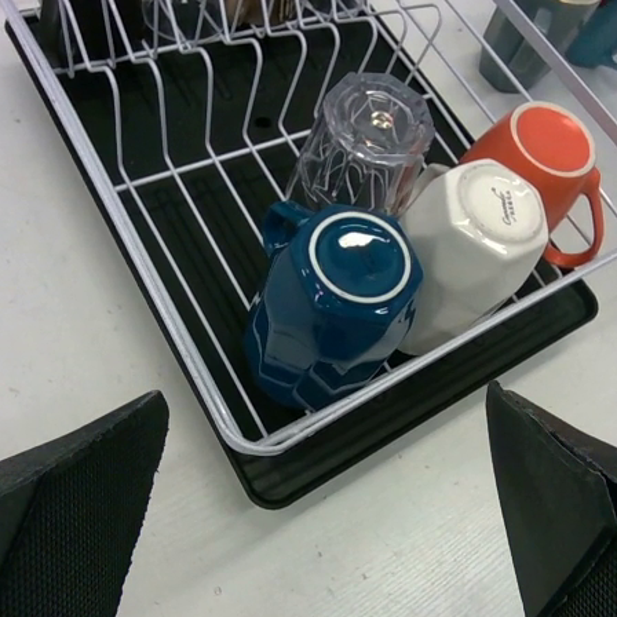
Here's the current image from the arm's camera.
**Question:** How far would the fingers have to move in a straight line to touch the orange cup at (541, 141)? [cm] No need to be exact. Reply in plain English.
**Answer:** The straight-line distance between the gripper tips and the orange cup at (541, 141) is 25 centimetres.

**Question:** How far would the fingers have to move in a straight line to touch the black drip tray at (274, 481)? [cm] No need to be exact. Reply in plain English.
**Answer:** The straight-line distance between the gripper tips and the black drip tray at (274, 481) is 19 centimetres.

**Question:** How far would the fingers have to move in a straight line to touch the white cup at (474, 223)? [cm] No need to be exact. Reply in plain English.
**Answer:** The straight-line distance between the gripper tips and the white cup at (474, 223) is 16 centimetres.

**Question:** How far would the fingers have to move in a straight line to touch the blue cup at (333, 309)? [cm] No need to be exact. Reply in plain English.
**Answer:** The straight-line distance between the gripper tips and the blue cup at (333, 309) is 9 centimetres.

